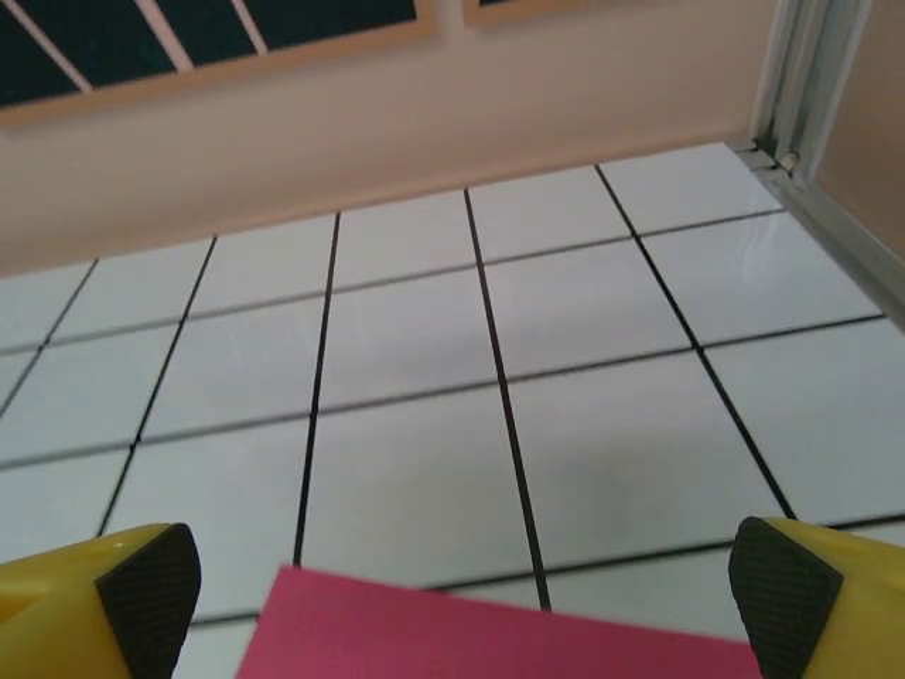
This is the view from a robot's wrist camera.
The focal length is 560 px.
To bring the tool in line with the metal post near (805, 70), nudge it right.
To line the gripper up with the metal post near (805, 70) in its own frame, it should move 9.7 in right and 2.8 in up.
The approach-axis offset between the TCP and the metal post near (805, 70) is 14.5 in.
